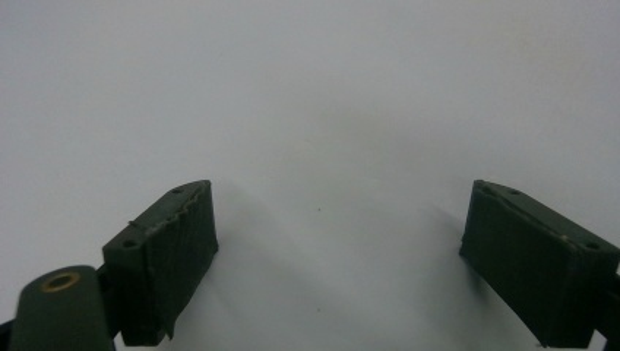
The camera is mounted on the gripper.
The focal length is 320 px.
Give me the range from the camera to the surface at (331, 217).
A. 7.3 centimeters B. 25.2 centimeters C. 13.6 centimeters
C
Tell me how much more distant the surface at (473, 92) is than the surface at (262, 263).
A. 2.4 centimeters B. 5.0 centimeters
A
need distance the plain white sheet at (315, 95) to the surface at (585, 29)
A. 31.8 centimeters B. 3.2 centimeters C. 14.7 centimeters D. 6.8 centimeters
C
